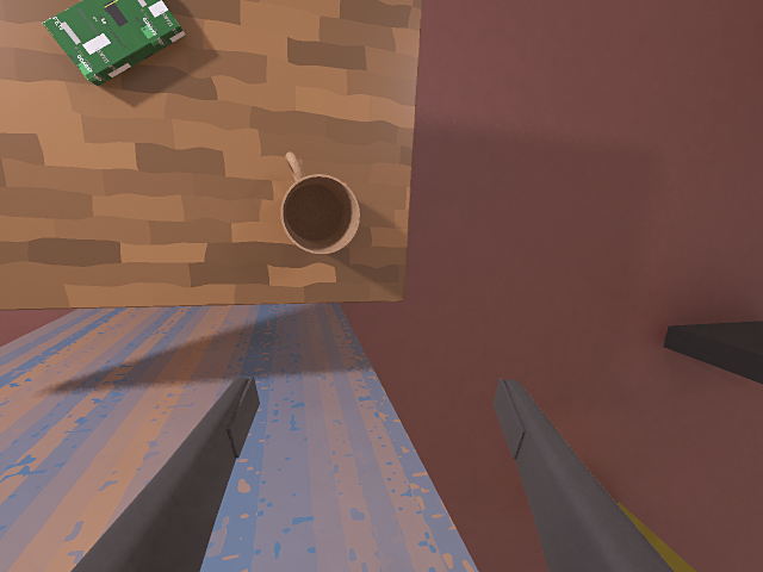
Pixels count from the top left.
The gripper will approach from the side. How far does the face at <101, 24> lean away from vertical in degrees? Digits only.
90

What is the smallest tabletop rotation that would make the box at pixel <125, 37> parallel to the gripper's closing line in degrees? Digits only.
33

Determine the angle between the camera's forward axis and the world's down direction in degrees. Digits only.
20

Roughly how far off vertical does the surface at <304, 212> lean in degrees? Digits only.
90

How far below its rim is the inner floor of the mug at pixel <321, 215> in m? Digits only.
0.102

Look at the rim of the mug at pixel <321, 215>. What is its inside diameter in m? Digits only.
0.076

